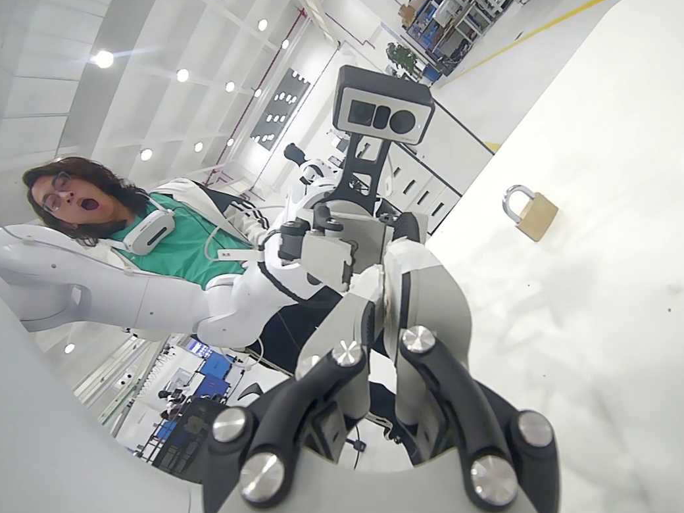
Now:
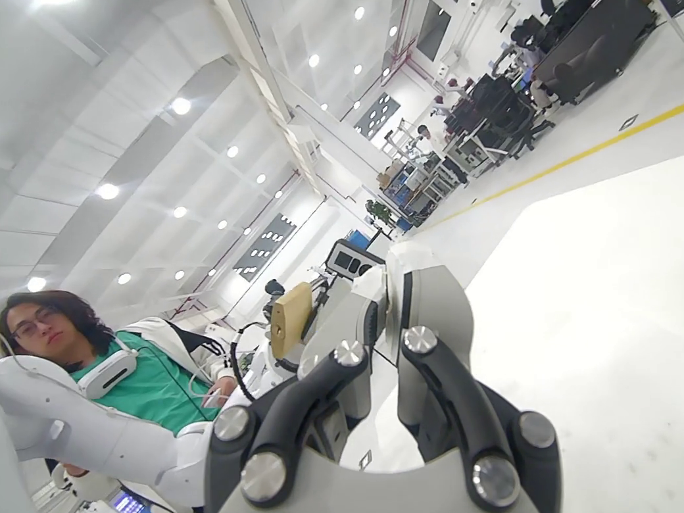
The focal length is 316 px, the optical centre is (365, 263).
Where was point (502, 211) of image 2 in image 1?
[556, 46]
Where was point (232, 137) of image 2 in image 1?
out of view
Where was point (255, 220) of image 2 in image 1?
[264, 79]
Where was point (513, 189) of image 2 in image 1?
[574, 15]
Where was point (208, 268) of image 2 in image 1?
[225, 138]
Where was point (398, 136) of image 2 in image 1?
out of view
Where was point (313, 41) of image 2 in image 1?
out of view
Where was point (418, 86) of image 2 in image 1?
out of view
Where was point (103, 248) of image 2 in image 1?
[114, 127]
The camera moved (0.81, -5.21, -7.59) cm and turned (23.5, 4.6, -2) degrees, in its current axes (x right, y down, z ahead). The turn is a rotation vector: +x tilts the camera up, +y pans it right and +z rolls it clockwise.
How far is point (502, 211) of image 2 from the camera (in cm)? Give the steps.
Same point in image 1: (556, 46)
Lens distortion: too large to triangulate
Estimated depth ≈ 334.0 cm
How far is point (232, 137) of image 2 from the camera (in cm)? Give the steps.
Same point in image 1: out of view, so can't triangulate
Estimated depth ≈ 484.9 cm
